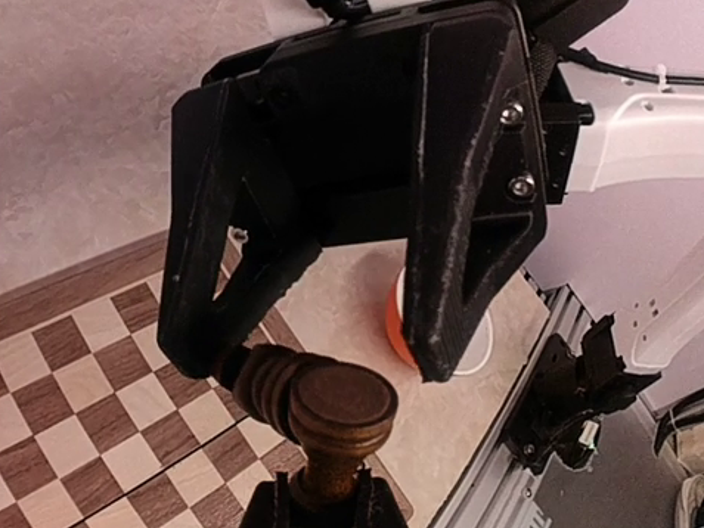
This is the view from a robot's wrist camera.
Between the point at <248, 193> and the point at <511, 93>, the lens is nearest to the point at <511, 93>.
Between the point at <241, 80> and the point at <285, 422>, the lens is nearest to the point at <285, 422>.
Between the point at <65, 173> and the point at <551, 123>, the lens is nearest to the point at <551, 123>.
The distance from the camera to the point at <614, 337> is 47.0 centimetres.
